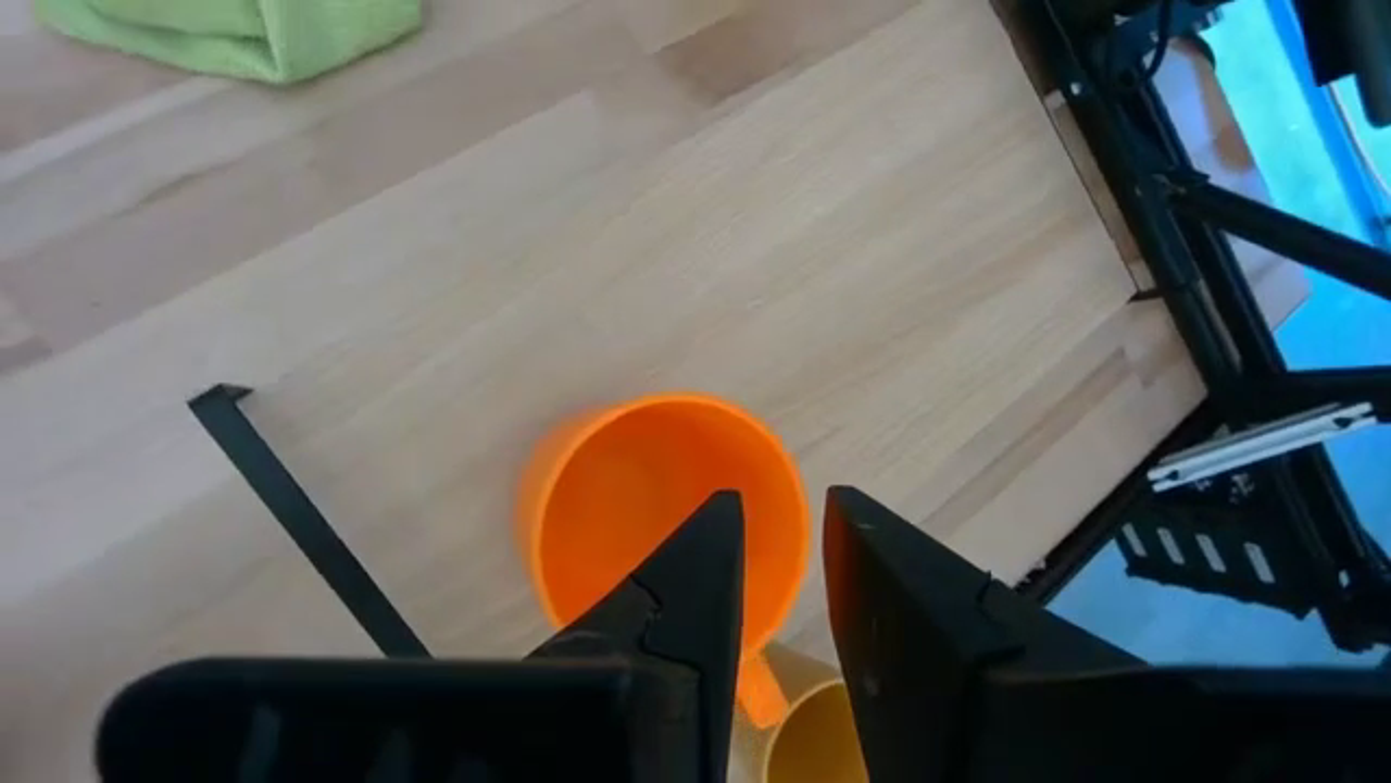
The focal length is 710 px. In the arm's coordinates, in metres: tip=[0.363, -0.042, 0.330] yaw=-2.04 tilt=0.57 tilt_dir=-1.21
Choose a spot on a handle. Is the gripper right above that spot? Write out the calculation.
Handle: pixel (757, 686)
Spot straight below the gripper: (497, 465)
Error right in the picture ~ 0.055 m
Error up in the picture ~ -0.066 m
Picture right, in the arm's axes = (cos(yaw), sin(yaw)) = (cos(-2.04), sin(-2.04)) = (-0.452, -0.892)
Picture up, in the arm's axes = (-sin(yaw), cos(yaw)) = (0.892, -0.452)
Move = error right * picture right + error up * picture up = 0.055 * (-0.452, -0.892) + (-0.066) * (0.892, -0.452) = (-0.084, -0.019) m
Target = tip + move = (0.363, -0.042) + (-0.084, -0.019) = (0.279, -0.061) m
Length of the move = sqrt((-0.084)**2 + (-0.019)**2) = 0.086 m
Lined up (within 0.02 m)? 0.086 >= 0.02, so no
